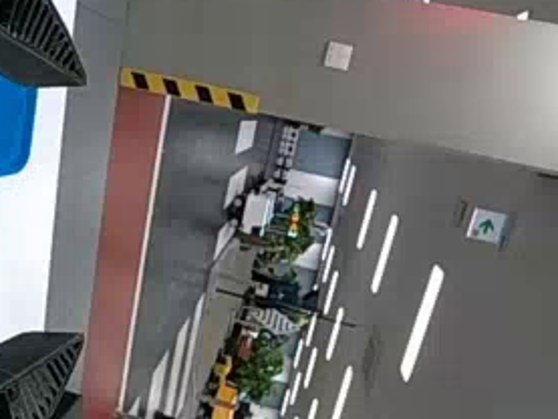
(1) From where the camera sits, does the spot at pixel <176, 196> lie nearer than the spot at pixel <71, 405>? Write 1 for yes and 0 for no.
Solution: 0
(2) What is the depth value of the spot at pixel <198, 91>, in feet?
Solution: 7.8
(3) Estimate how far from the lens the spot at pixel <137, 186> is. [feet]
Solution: 10.6
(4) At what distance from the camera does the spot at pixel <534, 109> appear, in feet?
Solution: 7.4
